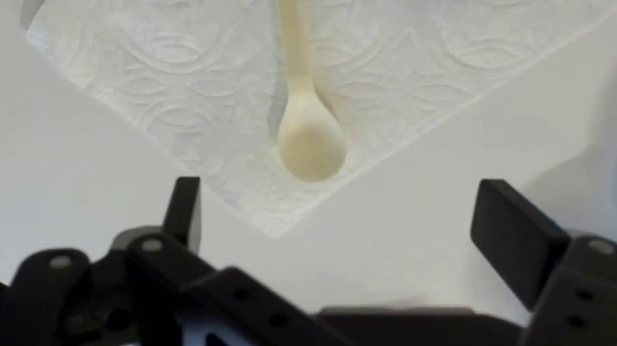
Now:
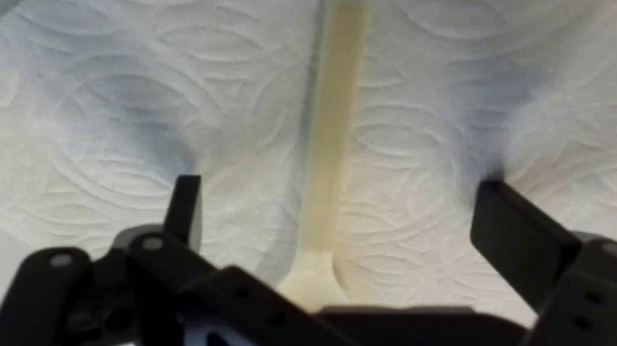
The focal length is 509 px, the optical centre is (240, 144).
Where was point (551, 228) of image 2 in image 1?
on the gripper
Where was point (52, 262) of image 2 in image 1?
on the gripper
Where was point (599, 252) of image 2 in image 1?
on the gripper
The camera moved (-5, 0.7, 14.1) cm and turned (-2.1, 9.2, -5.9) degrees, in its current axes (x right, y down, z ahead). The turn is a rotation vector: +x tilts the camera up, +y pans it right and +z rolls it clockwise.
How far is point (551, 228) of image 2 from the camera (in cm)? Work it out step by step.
Same point in image 1: it moves with the camera, so can't triangulate
Depth ≈ 12.6 cm
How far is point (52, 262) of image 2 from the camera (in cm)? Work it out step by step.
Same point in image 1: it moves with the camera, so can't triangulate
Depth ≈ 10.6 cm
